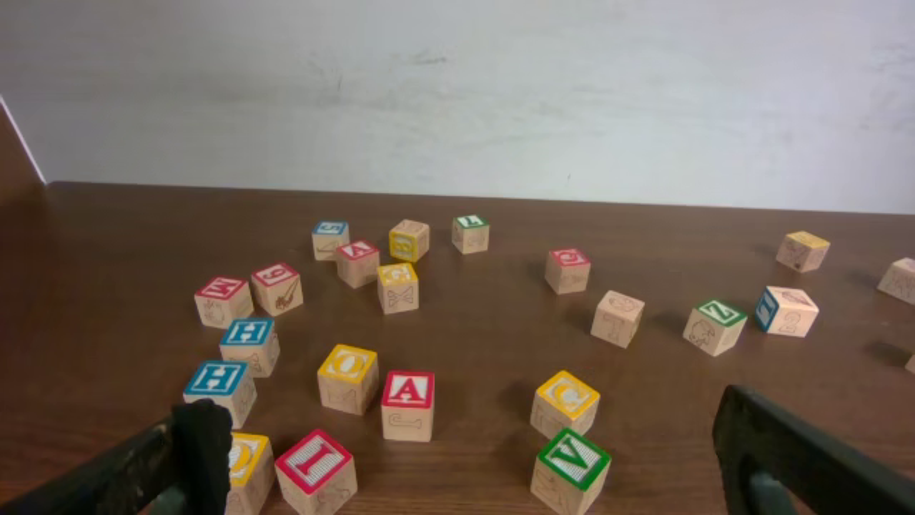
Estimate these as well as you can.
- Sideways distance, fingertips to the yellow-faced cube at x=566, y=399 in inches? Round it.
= right by 3
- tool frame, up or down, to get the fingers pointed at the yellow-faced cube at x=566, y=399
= down
